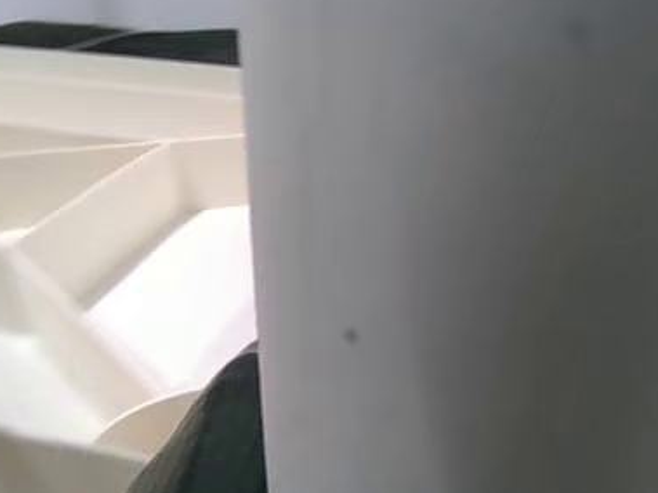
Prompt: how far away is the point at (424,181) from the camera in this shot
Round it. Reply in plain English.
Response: About 5 centimetres from the camera.

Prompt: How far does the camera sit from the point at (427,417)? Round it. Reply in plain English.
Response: Around 5 centimetres.

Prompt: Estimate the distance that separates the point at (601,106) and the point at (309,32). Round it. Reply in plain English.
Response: About 2 centimetres, straight-line.

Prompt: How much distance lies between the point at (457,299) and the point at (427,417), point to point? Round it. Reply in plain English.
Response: 1 centimetre

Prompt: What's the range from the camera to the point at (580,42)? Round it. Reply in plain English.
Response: Approximately 4 centimetres.

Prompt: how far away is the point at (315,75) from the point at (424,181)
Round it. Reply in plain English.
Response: Straight line: 1 centimetre.

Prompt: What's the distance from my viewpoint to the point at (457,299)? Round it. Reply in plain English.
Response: Its depth is about 5 centimetres.

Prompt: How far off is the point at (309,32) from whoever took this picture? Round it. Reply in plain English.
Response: About 5 centimetres from the camera.

